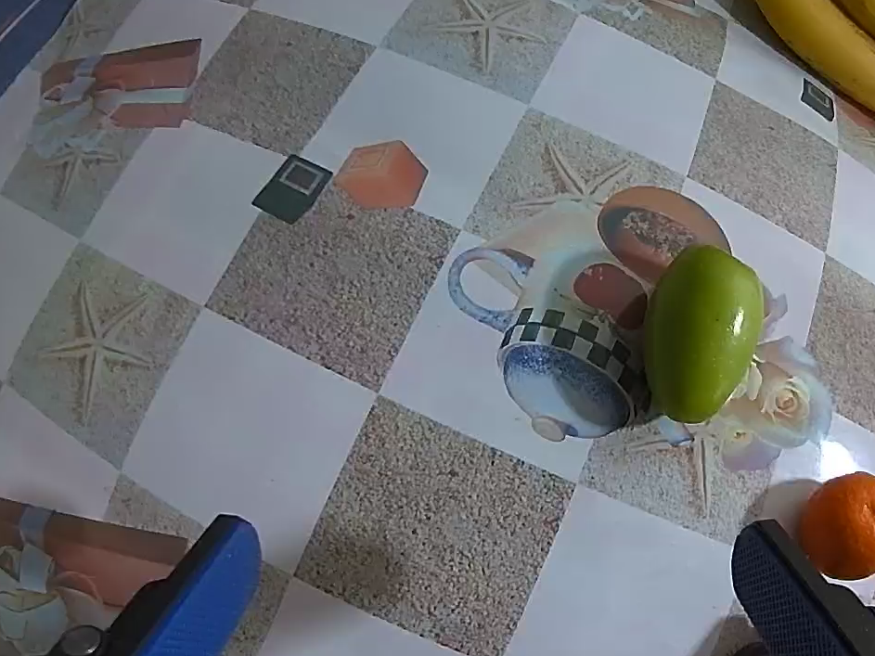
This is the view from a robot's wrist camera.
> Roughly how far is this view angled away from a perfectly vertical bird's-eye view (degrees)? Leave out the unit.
17
